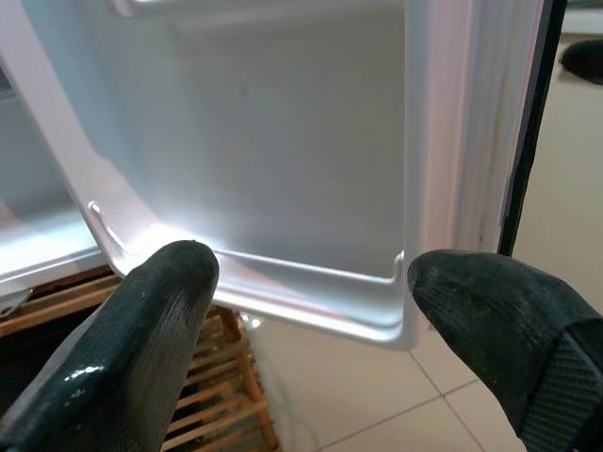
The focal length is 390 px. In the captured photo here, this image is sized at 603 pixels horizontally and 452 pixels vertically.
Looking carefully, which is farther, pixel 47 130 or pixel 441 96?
pixel 47 130

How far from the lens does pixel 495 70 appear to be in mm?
204

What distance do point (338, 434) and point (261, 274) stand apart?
689 mm

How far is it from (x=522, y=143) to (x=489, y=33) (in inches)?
2.68

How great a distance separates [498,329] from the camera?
0.071 m

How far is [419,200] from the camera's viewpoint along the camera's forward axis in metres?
0.205

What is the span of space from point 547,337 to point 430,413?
0.952 meters

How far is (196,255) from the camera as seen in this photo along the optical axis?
3.56 inches

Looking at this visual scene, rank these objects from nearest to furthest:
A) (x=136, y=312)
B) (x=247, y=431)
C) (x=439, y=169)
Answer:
(x=136, y=312), (x=439, y=169), (x=247, y=431)

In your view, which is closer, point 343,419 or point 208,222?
point 208,222

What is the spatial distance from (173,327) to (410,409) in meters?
0.956

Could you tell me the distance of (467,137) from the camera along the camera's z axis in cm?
22.9

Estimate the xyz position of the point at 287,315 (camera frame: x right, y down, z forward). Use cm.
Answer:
(-1.5, 7.3, 31.4)

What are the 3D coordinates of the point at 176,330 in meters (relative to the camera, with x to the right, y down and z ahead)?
(-0.025, 0.020, 0.074)

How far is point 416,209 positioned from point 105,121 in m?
0.300

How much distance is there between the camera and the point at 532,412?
6.6 cm

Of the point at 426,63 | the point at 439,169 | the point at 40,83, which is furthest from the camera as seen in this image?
the point at 40,83

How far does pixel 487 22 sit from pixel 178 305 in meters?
0.202

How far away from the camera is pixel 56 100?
0.318m

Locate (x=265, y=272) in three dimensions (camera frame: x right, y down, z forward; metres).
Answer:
(-0.037, 0.042, 0.347)

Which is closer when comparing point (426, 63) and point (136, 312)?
point (136, 312)

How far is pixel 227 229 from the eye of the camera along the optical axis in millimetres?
377

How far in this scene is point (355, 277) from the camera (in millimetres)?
298
